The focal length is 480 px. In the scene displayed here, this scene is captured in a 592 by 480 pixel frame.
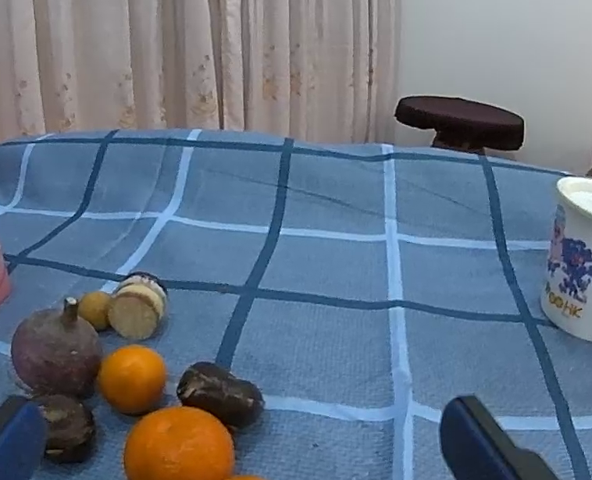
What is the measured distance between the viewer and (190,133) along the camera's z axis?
1.687ft

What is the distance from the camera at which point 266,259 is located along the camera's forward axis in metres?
0.388

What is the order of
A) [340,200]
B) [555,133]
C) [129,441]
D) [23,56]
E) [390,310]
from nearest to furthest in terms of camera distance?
[129,441], [390,310], [340,200], [23,56], [555,133]

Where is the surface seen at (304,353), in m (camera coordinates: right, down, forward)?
(0.006, 0.068, 0.284)

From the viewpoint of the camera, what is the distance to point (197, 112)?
60.45 inches

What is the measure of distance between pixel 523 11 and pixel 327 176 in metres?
2.312

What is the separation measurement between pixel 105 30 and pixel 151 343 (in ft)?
4.051

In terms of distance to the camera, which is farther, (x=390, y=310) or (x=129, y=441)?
(x=390, y=310)

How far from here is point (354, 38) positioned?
2.186m

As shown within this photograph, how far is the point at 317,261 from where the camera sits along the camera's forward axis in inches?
15.33

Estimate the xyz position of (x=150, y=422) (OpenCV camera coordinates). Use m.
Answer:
(-0.061, 0.077, 0.185)

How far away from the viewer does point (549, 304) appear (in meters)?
0.327

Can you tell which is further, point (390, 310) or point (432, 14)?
point (432, 14)

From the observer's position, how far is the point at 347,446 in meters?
0.223

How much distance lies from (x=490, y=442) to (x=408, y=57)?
272.8cm

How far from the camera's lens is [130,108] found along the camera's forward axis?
1.352m

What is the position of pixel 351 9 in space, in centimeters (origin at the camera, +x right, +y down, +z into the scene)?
(28.8, -110.7, 211.1)

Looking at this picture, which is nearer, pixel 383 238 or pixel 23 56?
pixel 383 238

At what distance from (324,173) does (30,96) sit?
3.194 feet

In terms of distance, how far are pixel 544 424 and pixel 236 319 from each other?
20.7 cm

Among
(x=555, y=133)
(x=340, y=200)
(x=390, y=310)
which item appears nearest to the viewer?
(x=390, y=310)

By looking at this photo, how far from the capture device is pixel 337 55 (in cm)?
215.8

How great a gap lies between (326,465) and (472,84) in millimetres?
2580
